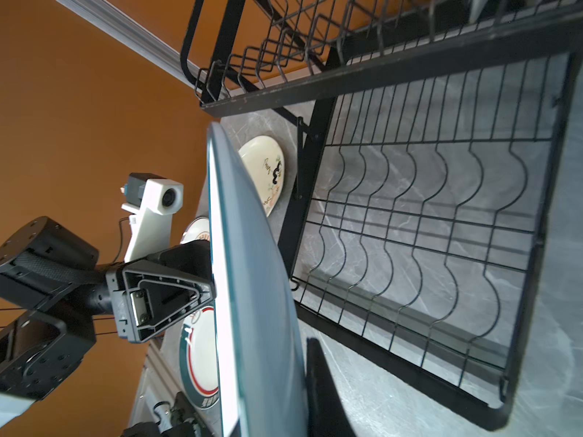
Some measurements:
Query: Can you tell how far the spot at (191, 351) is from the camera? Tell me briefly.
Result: About 59.2 centimetres.
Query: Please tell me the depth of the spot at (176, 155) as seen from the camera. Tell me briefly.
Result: Somewhere near 70.9 centimetres.
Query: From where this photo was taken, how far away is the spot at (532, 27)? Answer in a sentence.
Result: The camera is 8.5 centimetres from the spot at (532, 27).
